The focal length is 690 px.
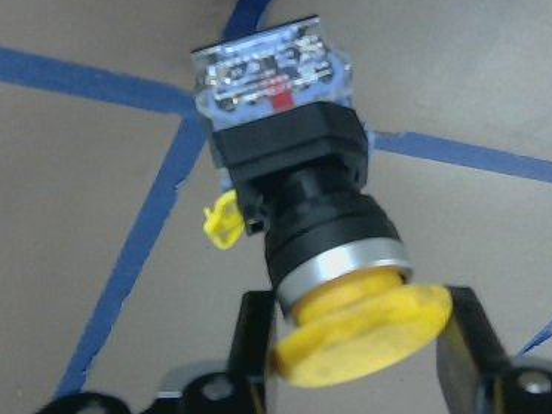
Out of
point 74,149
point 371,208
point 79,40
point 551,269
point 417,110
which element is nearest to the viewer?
point 371,208

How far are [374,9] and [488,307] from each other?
7.72 inches

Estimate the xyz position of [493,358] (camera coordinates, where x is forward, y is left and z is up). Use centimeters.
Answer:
(12.0, -3.7, -2.6)

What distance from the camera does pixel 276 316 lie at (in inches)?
5.79

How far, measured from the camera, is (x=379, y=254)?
0.13 meters

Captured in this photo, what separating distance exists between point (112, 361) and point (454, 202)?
0.15 m

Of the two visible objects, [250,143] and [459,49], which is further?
[459,49]

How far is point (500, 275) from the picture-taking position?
0.32 metres

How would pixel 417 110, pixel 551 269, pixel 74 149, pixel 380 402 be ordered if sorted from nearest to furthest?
pixel 74 149
pixel 417 110
pixel 551 269
pixel 380 402

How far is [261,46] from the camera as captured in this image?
153 millimetres

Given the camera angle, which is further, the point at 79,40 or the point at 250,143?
the point at 79,40

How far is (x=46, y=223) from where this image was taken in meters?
0.22

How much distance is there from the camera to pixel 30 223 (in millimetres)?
215

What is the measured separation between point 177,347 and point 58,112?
0.426 feet

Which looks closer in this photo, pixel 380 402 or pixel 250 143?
pixel 250 143

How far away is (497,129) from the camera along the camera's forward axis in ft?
0.80

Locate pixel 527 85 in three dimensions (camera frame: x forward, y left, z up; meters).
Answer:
(0.229, -0.085, 0.041)

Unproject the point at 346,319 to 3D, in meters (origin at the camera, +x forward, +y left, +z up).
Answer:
(0.128, -0.013, -0.020)

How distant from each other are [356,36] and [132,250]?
0.10 m

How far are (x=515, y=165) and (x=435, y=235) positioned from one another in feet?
0.14

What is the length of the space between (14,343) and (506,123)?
0.630 ft

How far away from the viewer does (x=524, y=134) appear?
249 millimetres

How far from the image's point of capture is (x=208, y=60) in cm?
15.3
